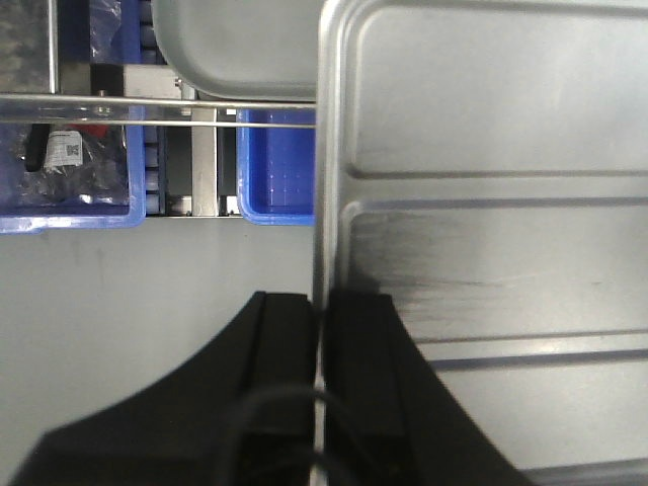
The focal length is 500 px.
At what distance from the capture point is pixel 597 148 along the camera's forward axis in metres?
0.13

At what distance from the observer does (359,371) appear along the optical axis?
0.08m

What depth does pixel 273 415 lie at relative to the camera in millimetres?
71

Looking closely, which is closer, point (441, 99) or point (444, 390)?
point (444, 390)

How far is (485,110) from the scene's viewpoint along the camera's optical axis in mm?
128

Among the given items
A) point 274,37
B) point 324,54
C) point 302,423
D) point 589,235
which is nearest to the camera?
point 302,423

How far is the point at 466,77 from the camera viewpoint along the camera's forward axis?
124 millimetres

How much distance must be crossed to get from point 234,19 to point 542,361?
19.3cm

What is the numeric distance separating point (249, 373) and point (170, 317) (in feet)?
3.24

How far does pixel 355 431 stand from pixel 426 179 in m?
0.08

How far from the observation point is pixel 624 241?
14.2cm

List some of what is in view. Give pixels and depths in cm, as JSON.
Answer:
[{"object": "tray", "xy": [486, 203], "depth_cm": 13.4}]

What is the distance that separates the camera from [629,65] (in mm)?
130

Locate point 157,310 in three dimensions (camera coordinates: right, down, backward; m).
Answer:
(-0.315, 0.182, -1.011)

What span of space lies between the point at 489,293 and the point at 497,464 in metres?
0.08

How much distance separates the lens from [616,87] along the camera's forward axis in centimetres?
13.1

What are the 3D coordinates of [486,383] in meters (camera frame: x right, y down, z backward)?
(0.049, 0.047, -0.144)

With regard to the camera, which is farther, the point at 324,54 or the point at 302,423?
the point at 324,54
